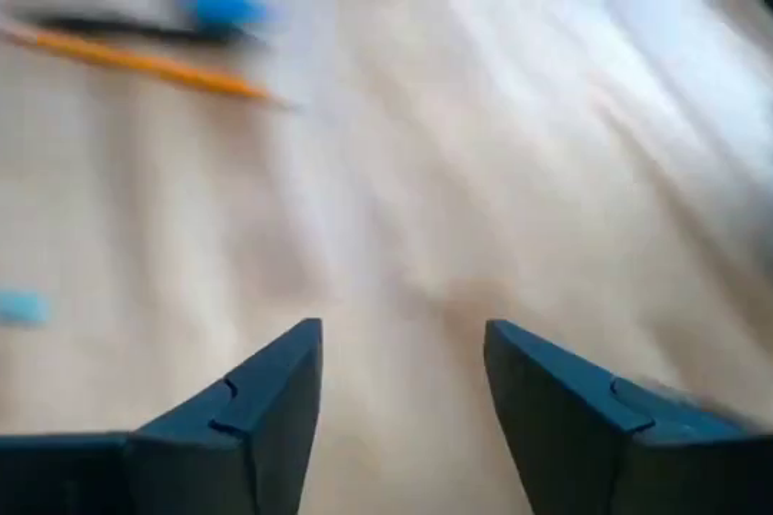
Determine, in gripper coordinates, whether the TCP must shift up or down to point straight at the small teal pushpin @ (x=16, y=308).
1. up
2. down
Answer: 2. down
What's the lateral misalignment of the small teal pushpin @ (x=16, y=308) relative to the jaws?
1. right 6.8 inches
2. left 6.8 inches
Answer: 2. left 6.8 inches
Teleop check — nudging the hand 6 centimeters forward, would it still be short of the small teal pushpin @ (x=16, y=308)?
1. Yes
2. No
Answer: 1. Yes
